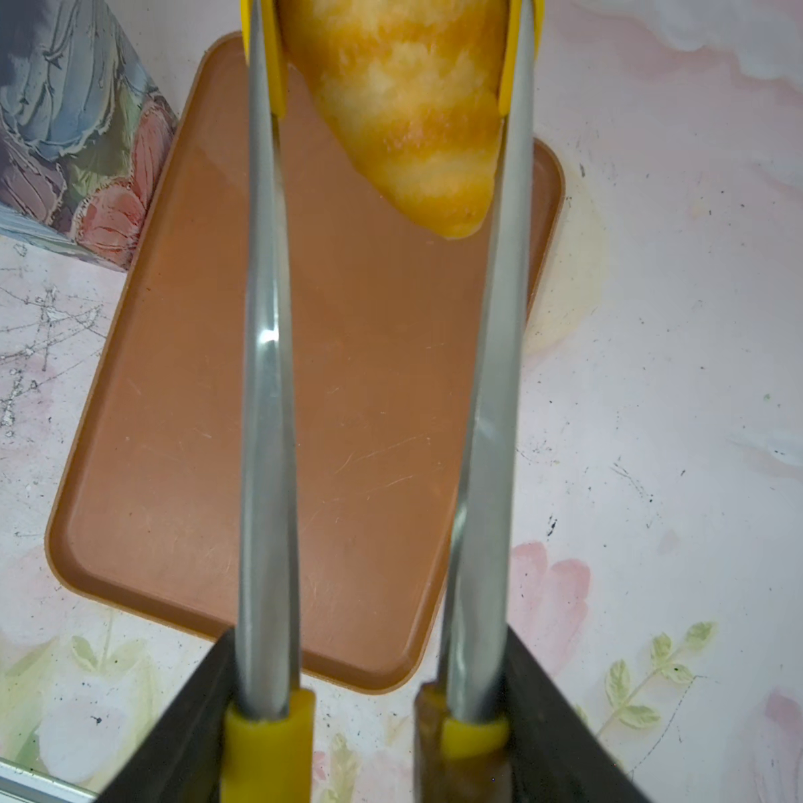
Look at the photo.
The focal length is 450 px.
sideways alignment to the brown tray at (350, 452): 9 millimeters left
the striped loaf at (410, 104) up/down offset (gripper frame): 97 millimeters up
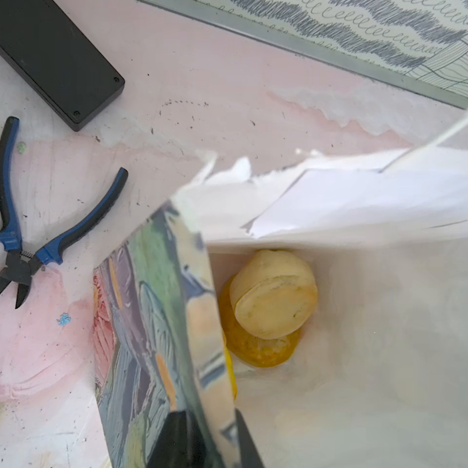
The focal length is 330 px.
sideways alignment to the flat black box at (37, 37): 149 millimeters left
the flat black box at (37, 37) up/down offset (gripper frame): 112 millimeters up
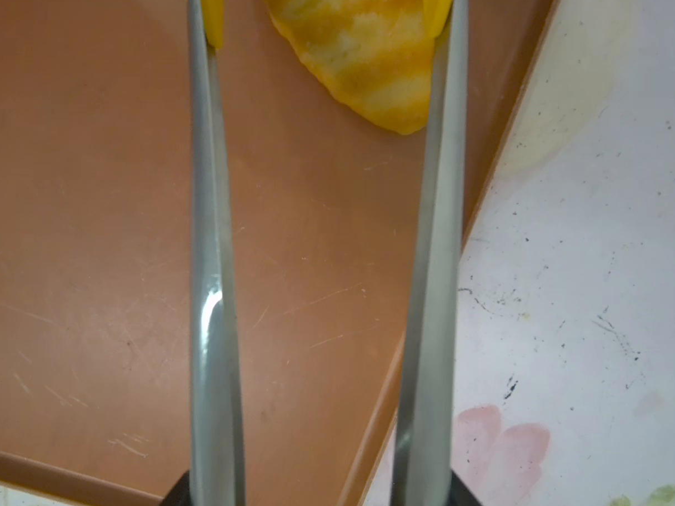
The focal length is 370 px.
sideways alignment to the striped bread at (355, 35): 16 millimeters right
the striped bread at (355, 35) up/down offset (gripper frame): 101 millimeters up
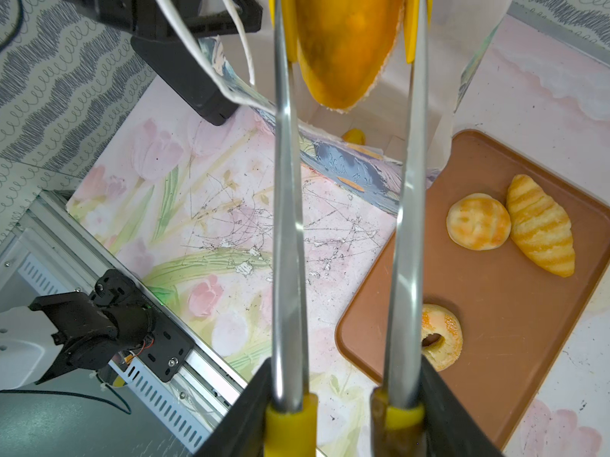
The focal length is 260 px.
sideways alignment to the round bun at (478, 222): 179 millimeters right
